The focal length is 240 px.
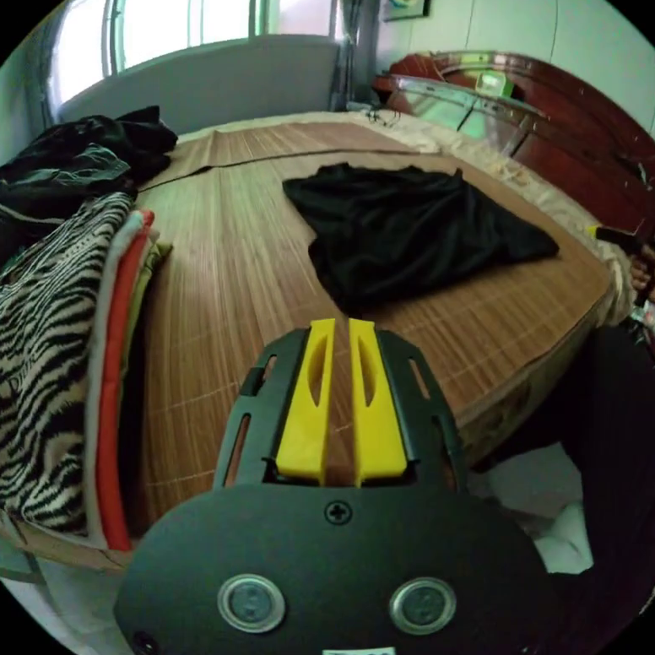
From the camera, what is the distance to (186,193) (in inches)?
17.78

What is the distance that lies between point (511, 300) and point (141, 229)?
519mm

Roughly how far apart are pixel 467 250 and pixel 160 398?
0.446 metres

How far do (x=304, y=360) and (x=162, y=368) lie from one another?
203 mm

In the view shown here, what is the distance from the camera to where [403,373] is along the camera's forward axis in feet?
0.290

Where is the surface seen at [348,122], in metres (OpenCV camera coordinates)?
(0.102, -1.136, 1.024)

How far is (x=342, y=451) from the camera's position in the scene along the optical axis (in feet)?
0.578

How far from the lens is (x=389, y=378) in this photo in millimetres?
87

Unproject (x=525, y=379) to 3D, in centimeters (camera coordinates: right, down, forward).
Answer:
(22.2, 5.9, 20.6)

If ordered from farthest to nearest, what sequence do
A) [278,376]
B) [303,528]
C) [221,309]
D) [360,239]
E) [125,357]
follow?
[360,239] → [221,309] → [125,357] → [278,376] → [303,528]

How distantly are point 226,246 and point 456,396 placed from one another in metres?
0.355

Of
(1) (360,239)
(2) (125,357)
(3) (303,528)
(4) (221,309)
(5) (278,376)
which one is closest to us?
(3) (303,528)

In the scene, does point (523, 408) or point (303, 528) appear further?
point (523, 408)

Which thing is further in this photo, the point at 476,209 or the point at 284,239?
the point at 476,209

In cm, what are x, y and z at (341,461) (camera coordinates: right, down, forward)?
(1.0, 10.6, 17.1)

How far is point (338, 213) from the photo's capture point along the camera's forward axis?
0.369 metres

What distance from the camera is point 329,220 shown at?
1.191 feet

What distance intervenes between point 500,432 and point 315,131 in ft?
3.852

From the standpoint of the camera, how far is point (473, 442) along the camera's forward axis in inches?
7.72

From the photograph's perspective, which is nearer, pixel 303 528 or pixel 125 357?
pixel 303 528

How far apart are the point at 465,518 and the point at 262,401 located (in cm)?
7.1

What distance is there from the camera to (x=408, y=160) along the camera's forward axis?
0.628 m

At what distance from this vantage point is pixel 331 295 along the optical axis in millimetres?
270
